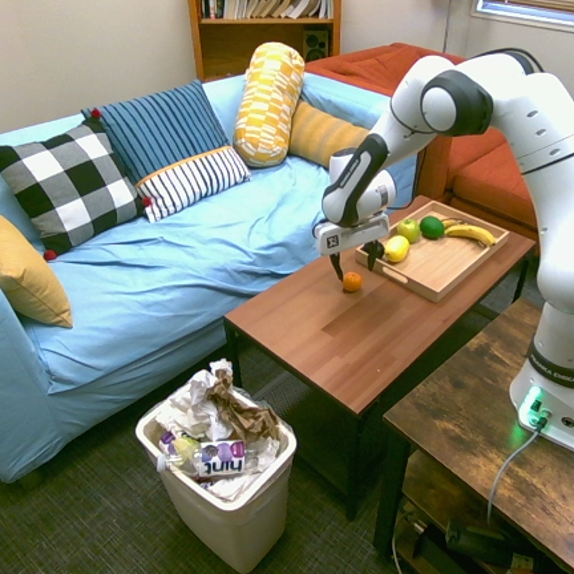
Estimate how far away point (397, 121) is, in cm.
97.0
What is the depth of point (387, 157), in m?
1.00
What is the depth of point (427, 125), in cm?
95.3
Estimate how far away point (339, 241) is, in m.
1.31
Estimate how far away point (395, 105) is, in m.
0.98
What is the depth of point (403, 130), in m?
0.97
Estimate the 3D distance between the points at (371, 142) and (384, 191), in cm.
18.1
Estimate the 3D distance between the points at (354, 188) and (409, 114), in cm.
19.4
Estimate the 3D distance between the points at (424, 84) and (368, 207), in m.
0.32
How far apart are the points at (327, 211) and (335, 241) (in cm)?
17.5
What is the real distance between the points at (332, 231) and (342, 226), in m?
0.15
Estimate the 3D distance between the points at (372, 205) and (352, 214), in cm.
6.2
